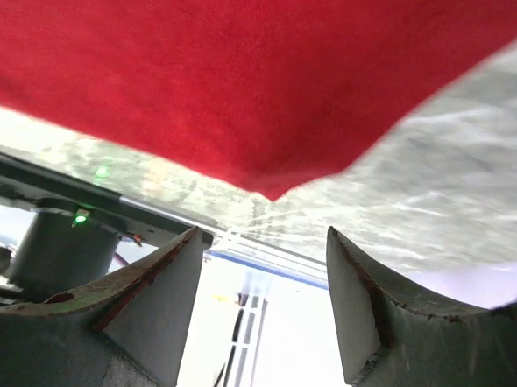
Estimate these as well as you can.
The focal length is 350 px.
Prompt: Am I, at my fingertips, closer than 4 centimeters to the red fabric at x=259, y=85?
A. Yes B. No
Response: B.

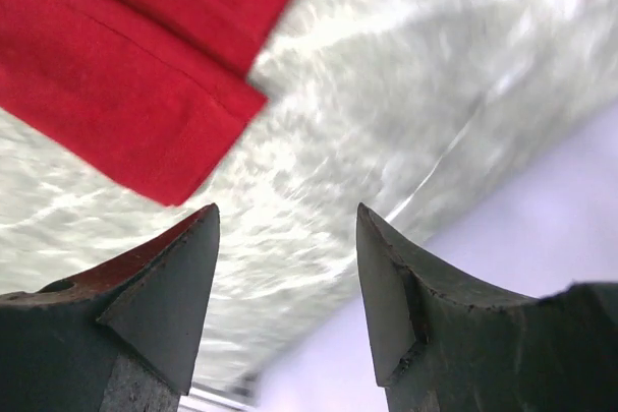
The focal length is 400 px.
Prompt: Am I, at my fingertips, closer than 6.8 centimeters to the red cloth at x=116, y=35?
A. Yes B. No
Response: B.

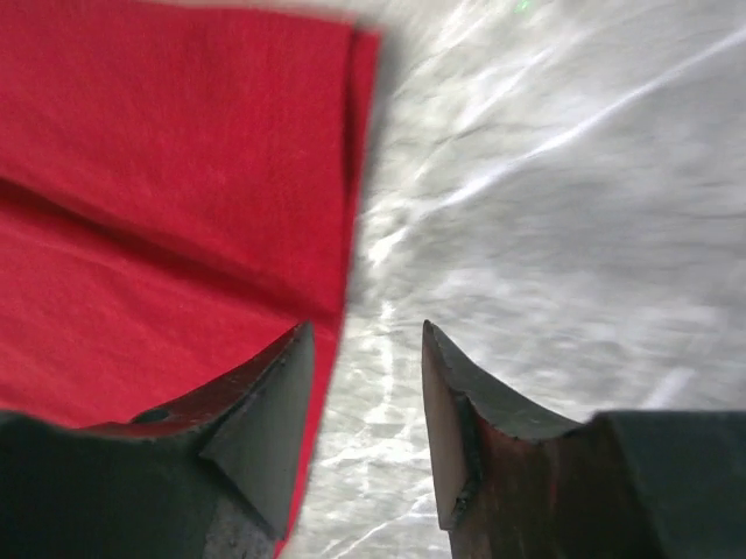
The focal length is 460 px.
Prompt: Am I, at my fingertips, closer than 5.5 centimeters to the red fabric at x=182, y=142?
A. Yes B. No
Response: B.

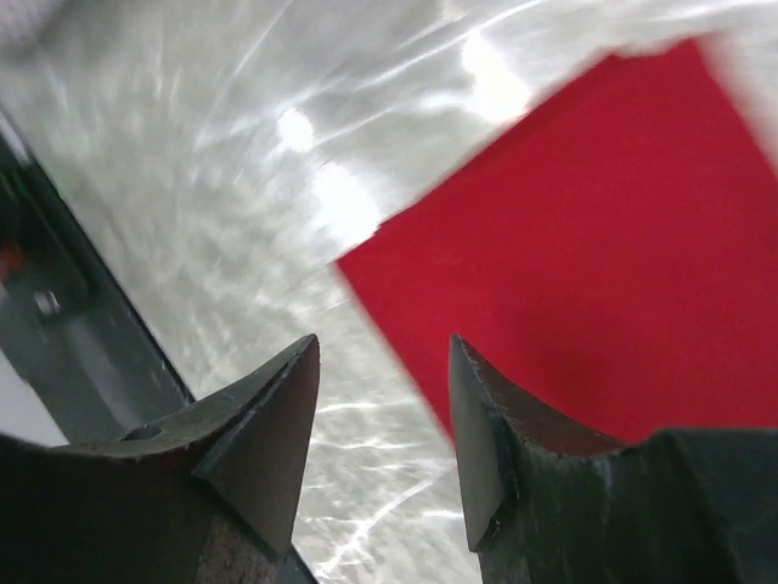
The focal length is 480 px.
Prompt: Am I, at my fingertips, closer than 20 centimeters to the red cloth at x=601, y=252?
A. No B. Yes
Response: B.

